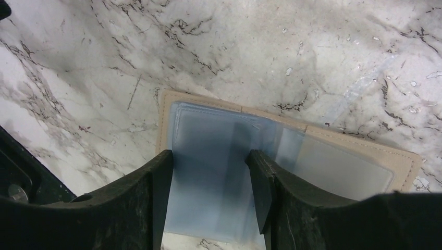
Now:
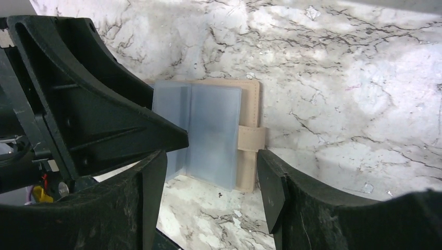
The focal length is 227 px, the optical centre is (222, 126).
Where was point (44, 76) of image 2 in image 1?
moved
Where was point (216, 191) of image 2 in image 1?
out of view
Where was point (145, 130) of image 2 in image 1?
moved
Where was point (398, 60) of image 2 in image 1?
out of view
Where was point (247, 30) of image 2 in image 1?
out of view
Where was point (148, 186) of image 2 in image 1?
on the gripper
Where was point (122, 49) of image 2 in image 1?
[180, 34]
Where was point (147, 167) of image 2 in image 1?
on the gripper
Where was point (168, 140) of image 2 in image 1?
moved
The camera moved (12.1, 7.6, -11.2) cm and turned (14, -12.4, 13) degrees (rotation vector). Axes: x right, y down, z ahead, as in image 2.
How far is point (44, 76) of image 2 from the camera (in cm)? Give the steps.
Same point in image 1: it moved, so can't triangulate
Depth ≈ 12.8 cm
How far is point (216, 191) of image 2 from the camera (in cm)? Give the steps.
Same point in image 1: out of view, so can't triangulate
Depth ≈ 23.6 cm
